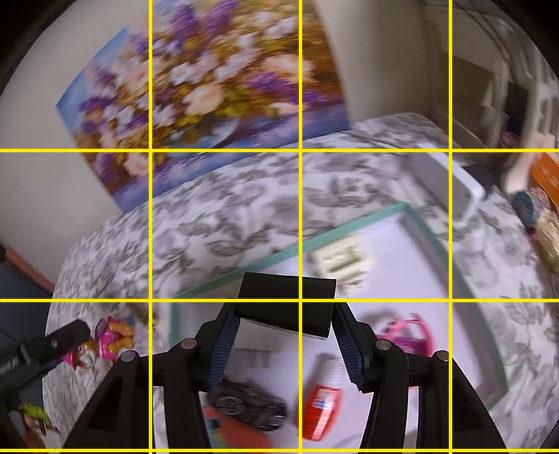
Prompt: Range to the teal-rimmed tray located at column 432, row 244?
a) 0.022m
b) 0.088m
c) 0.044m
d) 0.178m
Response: d) 0.178m

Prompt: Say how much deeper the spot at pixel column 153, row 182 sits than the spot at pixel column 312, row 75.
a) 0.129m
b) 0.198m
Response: a) 0.129m

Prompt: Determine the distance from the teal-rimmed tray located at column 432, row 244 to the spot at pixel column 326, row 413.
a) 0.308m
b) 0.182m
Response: b) 0.182m

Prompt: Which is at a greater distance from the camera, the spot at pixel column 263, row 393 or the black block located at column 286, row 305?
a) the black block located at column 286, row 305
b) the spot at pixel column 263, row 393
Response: b) the spot at pixel column 263, row 393

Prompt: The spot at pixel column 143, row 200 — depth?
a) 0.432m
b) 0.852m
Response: a) 0.432m

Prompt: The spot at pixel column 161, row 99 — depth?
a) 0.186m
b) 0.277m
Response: b) 0.277m

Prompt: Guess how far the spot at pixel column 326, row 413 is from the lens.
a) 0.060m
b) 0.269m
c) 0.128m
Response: c) 0.128m

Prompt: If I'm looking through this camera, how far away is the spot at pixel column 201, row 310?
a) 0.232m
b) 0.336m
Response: a) 0.232m

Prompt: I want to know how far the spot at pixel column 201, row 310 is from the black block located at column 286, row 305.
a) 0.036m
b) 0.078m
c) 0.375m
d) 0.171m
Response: d) 0.171m

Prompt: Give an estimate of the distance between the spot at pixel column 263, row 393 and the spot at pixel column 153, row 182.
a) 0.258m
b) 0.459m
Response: b) 0.459m

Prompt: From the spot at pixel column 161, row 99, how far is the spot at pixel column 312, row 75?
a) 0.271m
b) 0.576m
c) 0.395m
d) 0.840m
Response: a) 0.271m

